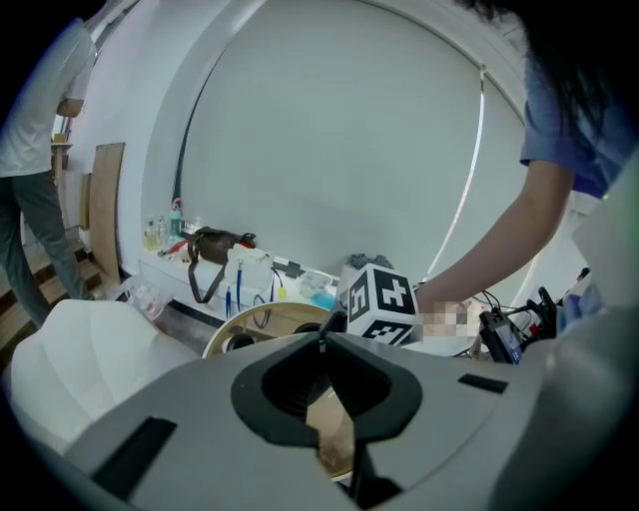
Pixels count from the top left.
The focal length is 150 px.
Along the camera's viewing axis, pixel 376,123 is 0.576 m out.
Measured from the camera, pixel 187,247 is 0.683 m away.
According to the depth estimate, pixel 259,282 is 0.694 m from the camera.
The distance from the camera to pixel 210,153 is 0.639 m.
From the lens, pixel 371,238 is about 0.795 m away.
